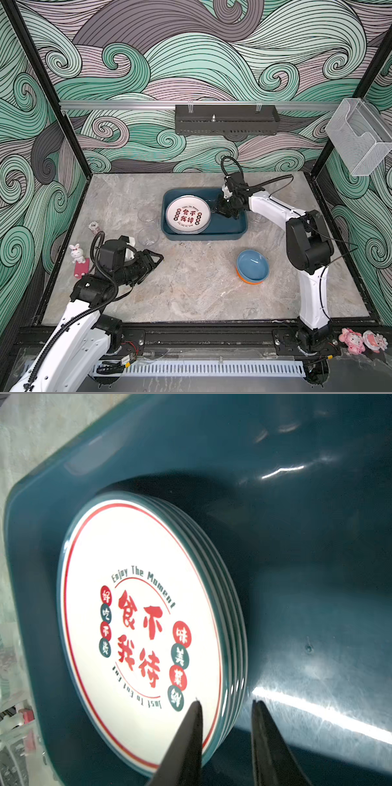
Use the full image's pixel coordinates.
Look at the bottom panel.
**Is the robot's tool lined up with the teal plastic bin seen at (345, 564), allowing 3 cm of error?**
Nope

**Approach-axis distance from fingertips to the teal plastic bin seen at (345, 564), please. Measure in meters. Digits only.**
0.052

